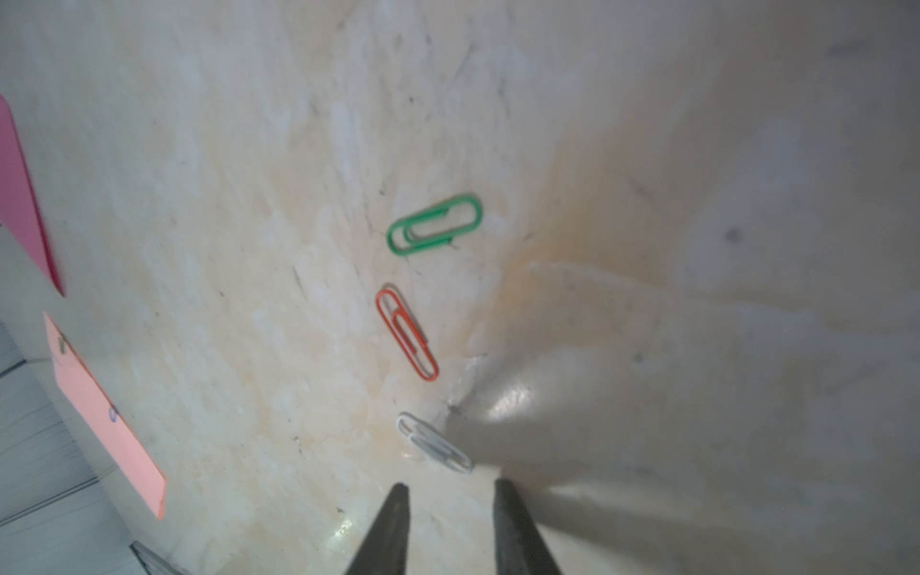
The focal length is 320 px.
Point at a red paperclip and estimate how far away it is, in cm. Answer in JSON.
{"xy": [400, 314], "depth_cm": 9.0}
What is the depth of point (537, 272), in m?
0.07
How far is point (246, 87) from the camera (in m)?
0.09
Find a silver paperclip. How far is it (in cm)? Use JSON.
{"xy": [413, 428], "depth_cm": 10.3}
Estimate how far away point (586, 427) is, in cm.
7.3
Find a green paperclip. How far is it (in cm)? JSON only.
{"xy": [419, 242], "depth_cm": 7.9}
